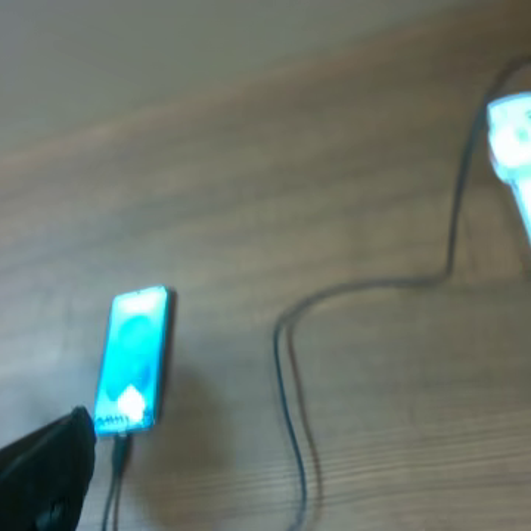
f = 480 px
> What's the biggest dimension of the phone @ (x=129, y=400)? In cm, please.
around 14.6 centimeters
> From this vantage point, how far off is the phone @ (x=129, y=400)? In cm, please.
around 44.9 centimeters
